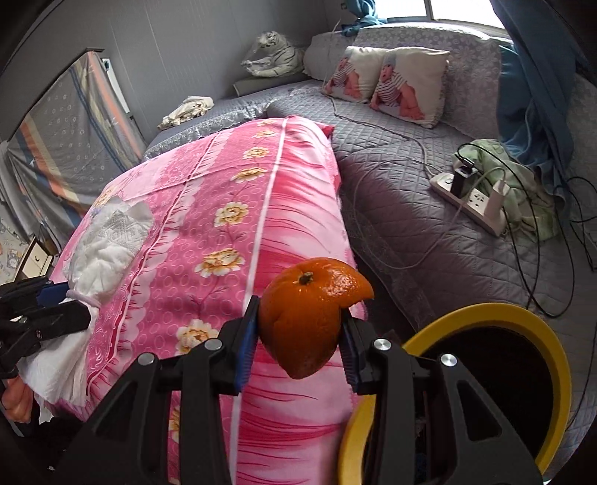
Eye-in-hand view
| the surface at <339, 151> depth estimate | 64.4 centimetres. |
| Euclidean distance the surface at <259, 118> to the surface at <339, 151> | 97.5 centimetres. |
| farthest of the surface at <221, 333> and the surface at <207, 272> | The surface at <207, 272>. |
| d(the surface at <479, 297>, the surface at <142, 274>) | 50.8 centimetres. |
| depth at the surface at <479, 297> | 27.9 centimetres. |
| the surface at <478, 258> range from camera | 30.7 centimetres. |
